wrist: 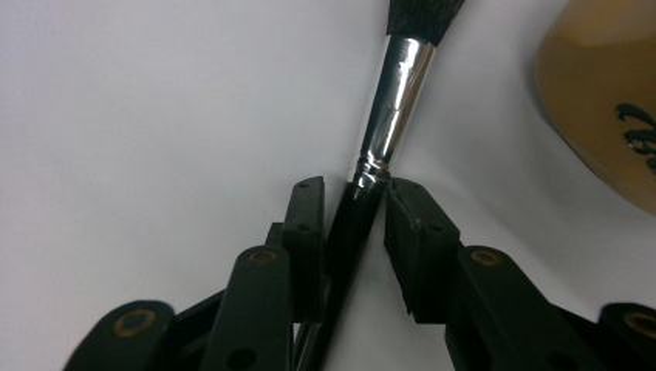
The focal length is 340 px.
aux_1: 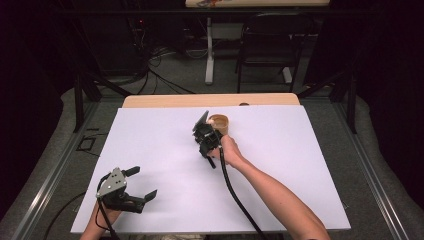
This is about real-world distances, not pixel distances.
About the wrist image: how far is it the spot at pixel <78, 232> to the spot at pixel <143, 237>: 0.024 metres
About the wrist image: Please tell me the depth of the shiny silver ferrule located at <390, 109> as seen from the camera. 0.087 metres
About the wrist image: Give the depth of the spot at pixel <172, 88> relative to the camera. 0.113 metres
